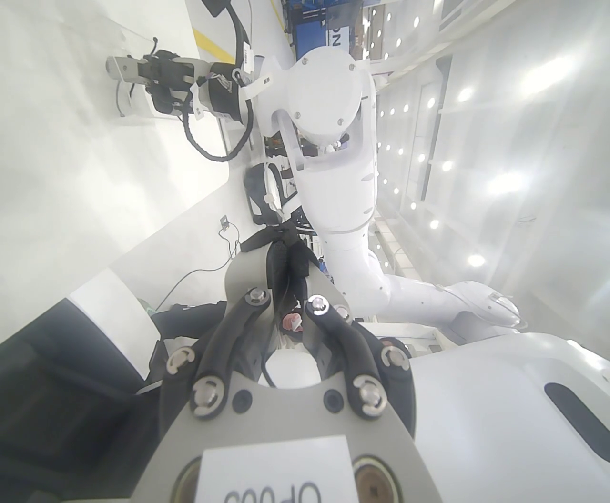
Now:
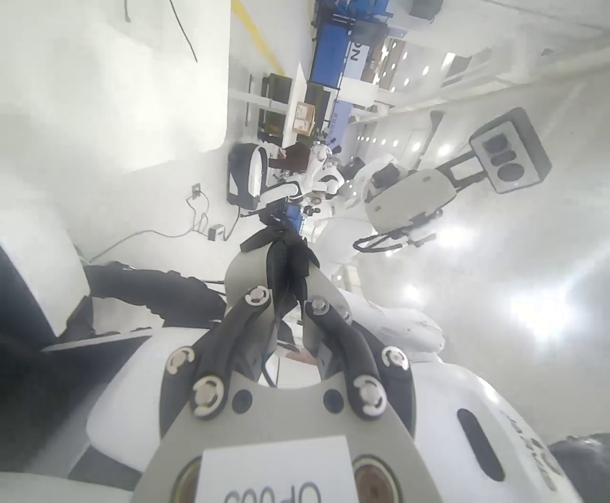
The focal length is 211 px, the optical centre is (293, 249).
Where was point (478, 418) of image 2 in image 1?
[573, 390]
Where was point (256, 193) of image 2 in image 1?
[278, 207]
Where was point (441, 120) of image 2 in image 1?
[450, 65]
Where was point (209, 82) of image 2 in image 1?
[201, 130]
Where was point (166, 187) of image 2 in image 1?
[199, 228]
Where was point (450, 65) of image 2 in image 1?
[442, 4]
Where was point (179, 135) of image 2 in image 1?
[189, 185]
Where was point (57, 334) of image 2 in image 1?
[144, 378]
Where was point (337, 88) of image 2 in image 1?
hidden
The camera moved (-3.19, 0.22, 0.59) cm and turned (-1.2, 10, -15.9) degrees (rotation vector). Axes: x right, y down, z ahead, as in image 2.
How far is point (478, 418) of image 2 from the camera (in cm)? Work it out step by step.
Match in image 1: (573, 390)
Lens distortion: small
With the camera's turn undone = (573, 390) rotated by (1.2, -10, 15.9) degrees = (450, 415)
Shift in x = 450 − 478 = -28 px
Pixels from centre = 450 − 293 = 157 px
Depth = (focal length × move right − pixels from centre × move ahead) / shift = (211 × (-3.19) − 157 × 0.59) / (-28) = (-673.09 − 92.63) / (-28) = -765.72 / (-28) = 27.3 cm
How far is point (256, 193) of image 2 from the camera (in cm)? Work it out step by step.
Match in image 1: (278, 207)
Lens distortion: small
With the camera's turn undone = (278, 207) rotated by (1.2, -10, 15.9) degrees = (254, 194)
Shift in x = 254 − 256 = -2 px, too small to triangulate
Depth by eye ≈ 239.5 cm
